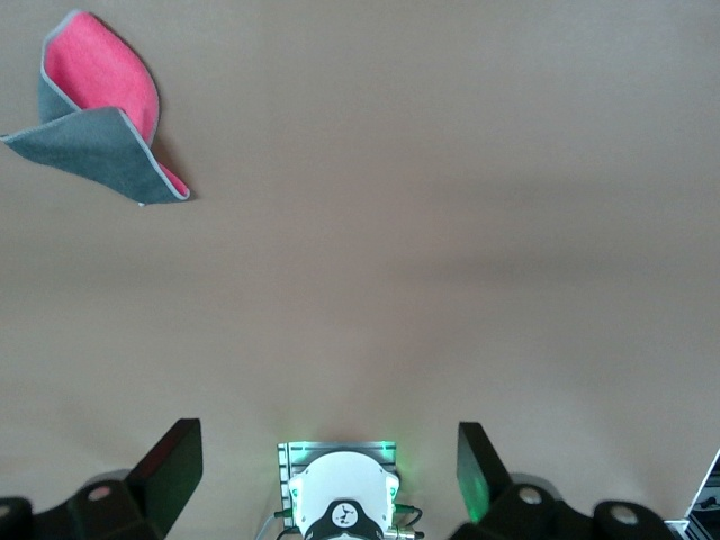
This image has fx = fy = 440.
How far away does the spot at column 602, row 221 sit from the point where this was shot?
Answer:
57.4 centimeters.
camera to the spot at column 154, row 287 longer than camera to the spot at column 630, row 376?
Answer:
No.
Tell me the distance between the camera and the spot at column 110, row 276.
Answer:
58.3 centimeters.
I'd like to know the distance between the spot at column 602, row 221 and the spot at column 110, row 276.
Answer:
66.1 centimeters.
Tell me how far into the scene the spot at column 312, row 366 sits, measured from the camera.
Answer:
65.2 centimeters.
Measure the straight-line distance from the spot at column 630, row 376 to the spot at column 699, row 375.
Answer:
11.2 centimeters.
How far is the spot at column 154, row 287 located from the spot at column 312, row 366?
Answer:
24.8 centimeters.
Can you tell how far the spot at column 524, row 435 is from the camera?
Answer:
72.3 centimeters.
